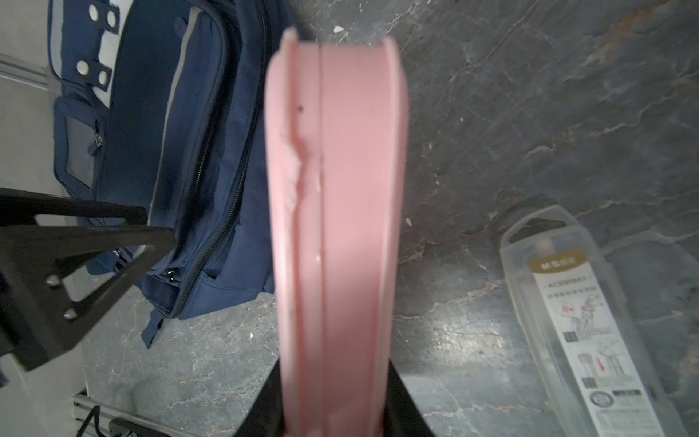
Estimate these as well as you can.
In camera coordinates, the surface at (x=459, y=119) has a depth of 16.6 cm.
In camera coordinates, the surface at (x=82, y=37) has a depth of 29.1 cm.
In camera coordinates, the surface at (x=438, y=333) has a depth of 17.8 cm.
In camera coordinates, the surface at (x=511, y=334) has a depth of 15.8 cm.
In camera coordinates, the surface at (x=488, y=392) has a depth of 16.5 cm.
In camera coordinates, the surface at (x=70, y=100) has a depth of 32.8 cm.
